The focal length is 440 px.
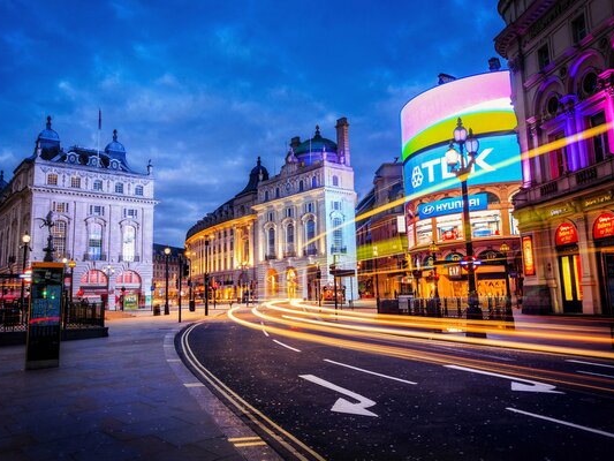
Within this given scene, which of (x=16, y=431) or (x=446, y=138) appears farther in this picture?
(x=446, y=138)

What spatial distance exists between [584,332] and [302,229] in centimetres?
5699

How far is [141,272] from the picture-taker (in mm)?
72563

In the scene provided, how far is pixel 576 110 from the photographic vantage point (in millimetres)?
24498

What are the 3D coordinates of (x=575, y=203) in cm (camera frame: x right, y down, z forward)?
(1433, -145, 2403)

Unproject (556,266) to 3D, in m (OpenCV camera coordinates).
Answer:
(14.70, 2.14, 26.44)

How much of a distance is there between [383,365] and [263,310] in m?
31.8

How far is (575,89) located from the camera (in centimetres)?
2480

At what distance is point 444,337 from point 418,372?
6811mm

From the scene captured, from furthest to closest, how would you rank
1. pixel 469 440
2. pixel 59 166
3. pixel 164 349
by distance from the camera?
pixel 59 166 → pixel 164 349 → pixel 469 440

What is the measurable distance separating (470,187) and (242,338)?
3633cm

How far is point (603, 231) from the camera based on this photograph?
23.0m

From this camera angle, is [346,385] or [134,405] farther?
[346,385]

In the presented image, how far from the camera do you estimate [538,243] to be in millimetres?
27261

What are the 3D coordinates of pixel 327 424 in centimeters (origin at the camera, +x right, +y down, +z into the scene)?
(29, 275, 626)

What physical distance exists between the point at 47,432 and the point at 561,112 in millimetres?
28275

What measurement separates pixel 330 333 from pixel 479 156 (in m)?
34.8

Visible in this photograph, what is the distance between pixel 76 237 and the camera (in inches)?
2705

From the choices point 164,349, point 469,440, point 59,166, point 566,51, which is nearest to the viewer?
point 469,440

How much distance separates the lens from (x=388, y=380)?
30.1 feet

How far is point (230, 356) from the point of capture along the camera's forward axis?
43.1 ft

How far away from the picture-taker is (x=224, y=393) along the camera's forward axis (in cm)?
809

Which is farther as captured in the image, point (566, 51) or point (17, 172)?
point (17, 172)
